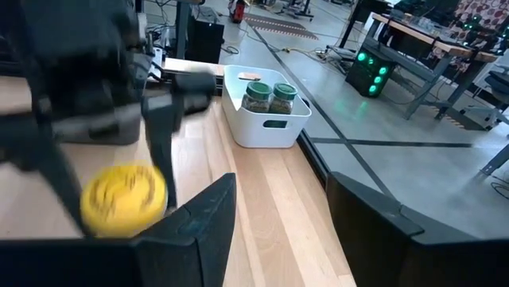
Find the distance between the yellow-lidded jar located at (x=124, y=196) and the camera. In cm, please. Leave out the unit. 15.6
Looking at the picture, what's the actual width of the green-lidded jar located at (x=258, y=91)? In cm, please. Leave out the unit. 4.1
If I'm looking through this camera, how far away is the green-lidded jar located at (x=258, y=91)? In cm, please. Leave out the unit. 43.8
